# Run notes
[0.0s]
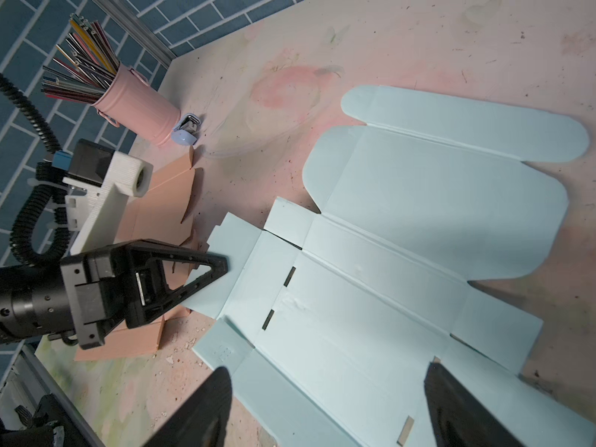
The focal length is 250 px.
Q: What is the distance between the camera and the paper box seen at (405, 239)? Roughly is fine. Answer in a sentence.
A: The distance between the camera and the paper box seen at (405, 239) comes out to 209 mm.
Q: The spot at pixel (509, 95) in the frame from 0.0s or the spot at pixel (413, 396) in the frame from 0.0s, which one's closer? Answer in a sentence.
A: Of the spot at pixel (413, 396) in the frame from 0.0s and the spot at pixel (509, 95) in the frame from 0.0s, the one in front from the camera's view is the spot at pixel (413, 396) in the frame from 0.0s.
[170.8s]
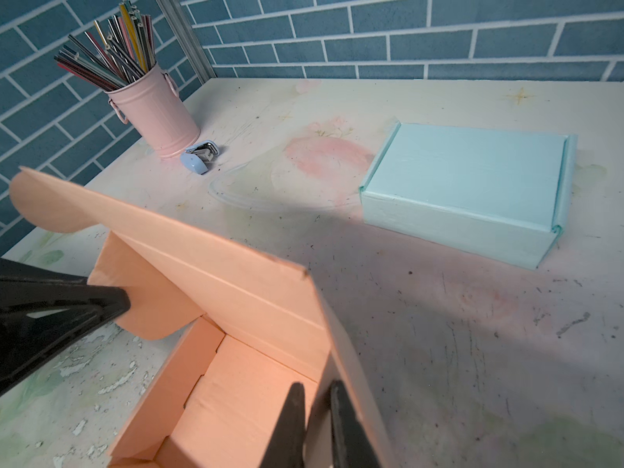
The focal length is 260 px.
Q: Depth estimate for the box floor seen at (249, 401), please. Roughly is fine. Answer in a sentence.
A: The box floor seen at (249, 401) sits 207 mm from the camera.
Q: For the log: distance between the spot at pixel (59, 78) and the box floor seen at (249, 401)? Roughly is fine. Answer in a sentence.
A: The straight-line distance between the spot at pixel (59, 78) and the box floor seen at (249, 401) is 658 mm.
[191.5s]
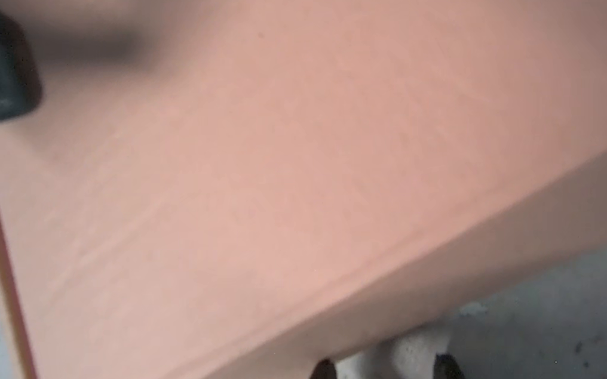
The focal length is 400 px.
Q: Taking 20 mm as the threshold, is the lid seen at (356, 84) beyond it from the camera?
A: yes
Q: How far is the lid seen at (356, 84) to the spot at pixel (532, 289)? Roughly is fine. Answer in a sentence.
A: The real-world distance between the lid seen at (356, 84) and the spot at pixel (532, 289) is approximately 62 mm.
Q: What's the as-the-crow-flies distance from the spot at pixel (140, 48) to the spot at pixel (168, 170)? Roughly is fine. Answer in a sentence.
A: Taking depth into account, the spot at pixel (140, 48) and the spot at pixel (168, 170) are 24 mm apart.
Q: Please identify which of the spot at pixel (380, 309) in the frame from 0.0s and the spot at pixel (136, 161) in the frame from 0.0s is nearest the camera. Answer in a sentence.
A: Out of the spot at pixel (380, 309) in the frame from 0.0s and the spot at pixel (136, 161) in the frame from 0.0s, closest to the camera is the spot at pixel (380, 309) in the frame from 0.0s.
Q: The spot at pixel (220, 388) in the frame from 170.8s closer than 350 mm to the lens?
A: yes
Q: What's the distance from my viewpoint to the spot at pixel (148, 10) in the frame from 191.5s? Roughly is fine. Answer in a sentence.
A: The spot at pixel (148, 10) in the frame from 191.5s has a depth from the camera of 83 mm.
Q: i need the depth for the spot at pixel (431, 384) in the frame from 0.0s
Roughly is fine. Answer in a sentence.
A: The spot at pixel (431, 384) in the frame from 0.0s lies at roughly 81 mm from the camera.
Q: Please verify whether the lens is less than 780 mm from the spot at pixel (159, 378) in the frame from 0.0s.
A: yes
